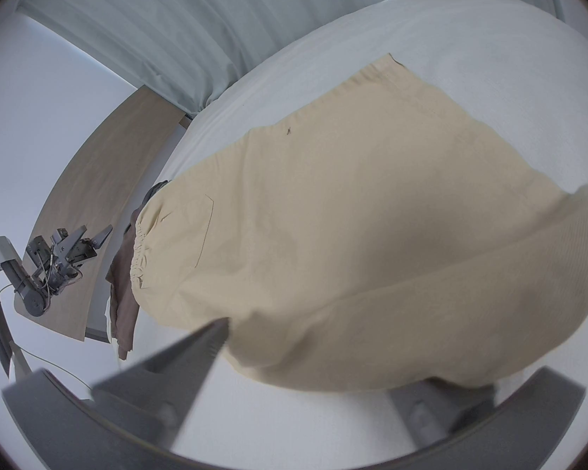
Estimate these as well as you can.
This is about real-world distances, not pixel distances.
Question: Between pixel <138, 175> and pixel <179, 123>, what's the distance?
Answer: 20 inches.

Question: Between pixel <401, 136> and pixel <262, 176>, what's the distance?
Answer: 5 inches.

Question: Between pixel <222, 212> and pixel <360, 130>, what's the distance?
Answer: 6 inches.

Question: Depth of pixel <360, 130> from the viewer?
Answer: 5 inches.

Question: For this image, determine the depth of pixel <222, 212>.
Answer: 8 inches.

Question: How much distance separates the camera from pixel <262, 176>?
Answer: 7 inches.

Question: Guess how far pixel <441, 224> is from the lens.
Answer: 3 inches.

